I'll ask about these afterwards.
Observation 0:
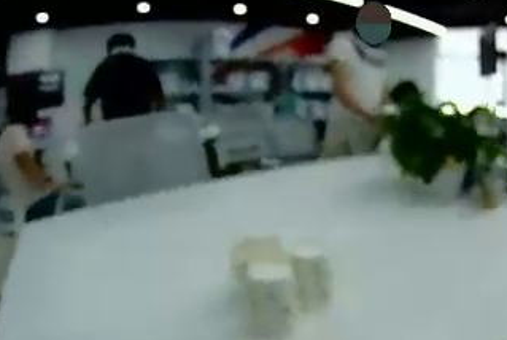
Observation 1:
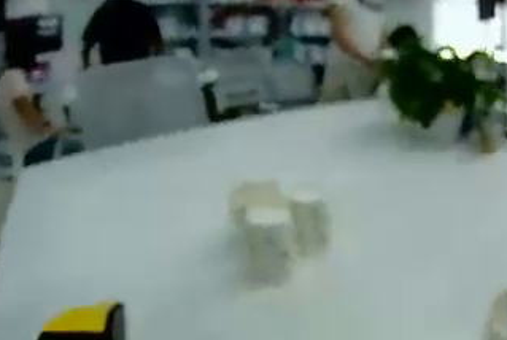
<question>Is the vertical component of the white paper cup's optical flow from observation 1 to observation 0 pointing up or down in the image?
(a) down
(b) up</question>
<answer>a</answer>
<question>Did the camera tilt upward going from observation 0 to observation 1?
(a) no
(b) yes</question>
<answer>a</answer>
